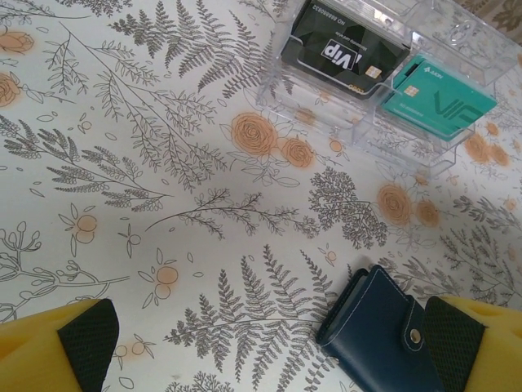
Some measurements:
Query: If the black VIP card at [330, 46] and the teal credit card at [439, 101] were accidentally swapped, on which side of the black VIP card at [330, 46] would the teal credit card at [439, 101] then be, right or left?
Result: left
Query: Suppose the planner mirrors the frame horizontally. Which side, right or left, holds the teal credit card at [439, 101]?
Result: left
